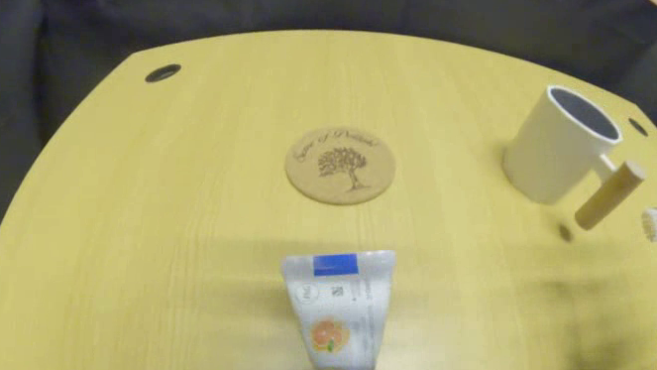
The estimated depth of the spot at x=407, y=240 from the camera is 22.4 centimetres.
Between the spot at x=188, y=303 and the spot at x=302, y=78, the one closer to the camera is the spot at x=188, y=303.
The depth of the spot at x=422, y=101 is 36.8 centimetres.
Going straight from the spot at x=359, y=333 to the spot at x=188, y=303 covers 14.1 centimetres.
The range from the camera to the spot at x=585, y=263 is 21.1 centimetres.
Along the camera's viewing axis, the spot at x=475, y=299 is 19.1 centimetres out.
